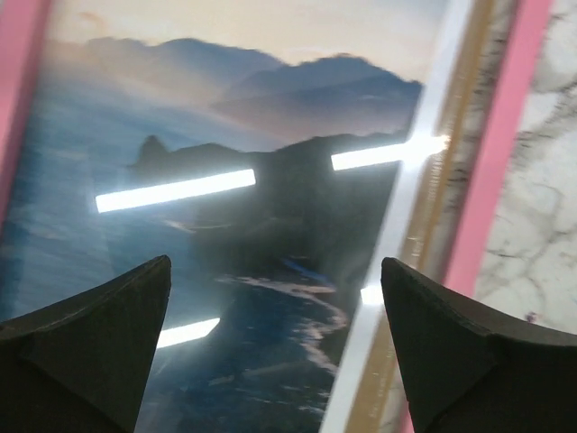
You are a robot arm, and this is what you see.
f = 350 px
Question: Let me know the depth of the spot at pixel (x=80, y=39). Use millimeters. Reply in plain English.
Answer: Measured from the camera, the spot at pixel (x=80, y=39) is 239 millimeters away.

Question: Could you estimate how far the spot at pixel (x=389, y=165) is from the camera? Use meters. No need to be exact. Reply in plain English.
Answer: The estimated depth of the spot at pixel (x=389, y=165) from the camera is 0.25 meters.

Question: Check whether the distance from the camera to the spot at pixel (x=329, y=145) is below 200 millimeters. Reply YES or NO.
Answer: NO

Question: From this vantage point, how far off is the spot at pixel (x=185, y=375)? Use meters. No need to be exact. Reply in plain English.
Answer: Along the camera's viewing axis, the spot at pixel (x=185, y=375) is 0.25 meters out.

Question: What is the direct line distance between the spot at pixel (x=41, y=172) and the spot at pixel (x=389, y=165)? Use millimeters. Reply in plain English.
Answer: The straight-line distance between the spot at pixel (x=41, y=172) and the spot at pixel (x=389, y=165) is 244 millimeters.

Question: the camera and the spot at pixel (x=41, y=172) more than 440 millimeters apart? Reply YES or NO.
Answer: NO

